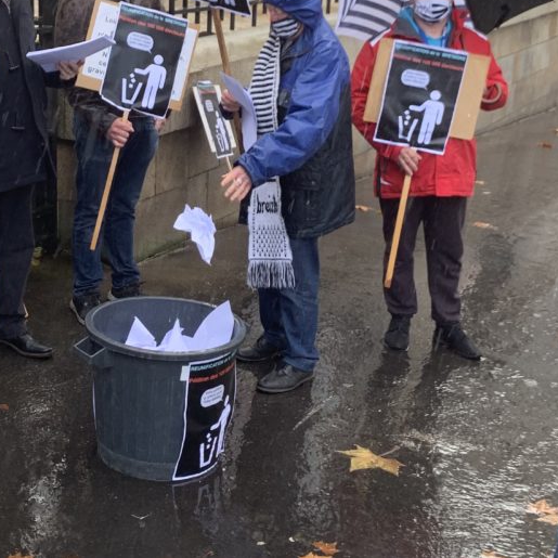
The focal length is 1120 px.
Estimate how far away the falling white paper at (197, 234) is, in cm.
457.4
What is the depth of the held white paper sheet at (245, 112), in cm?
510.9
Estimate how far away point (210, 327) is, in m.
4.262
